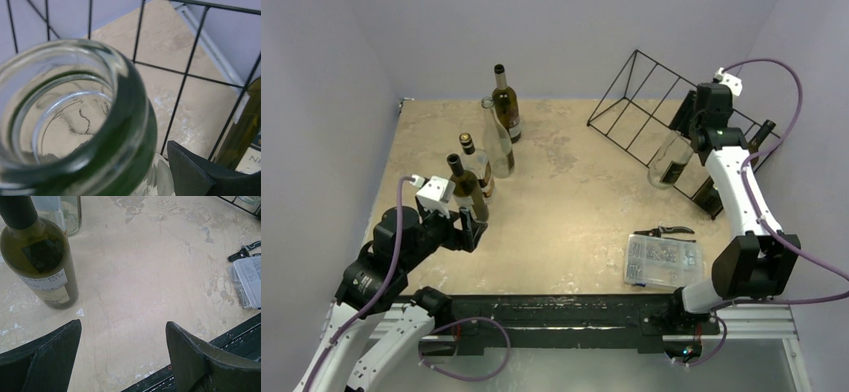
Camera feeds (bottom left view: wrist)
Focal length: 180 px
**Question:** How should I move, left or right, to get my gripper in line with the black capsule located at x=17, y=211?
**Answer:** left

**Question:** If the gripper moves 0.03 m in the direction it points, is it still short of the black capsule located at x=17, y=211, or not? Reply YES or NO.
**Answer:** YES.

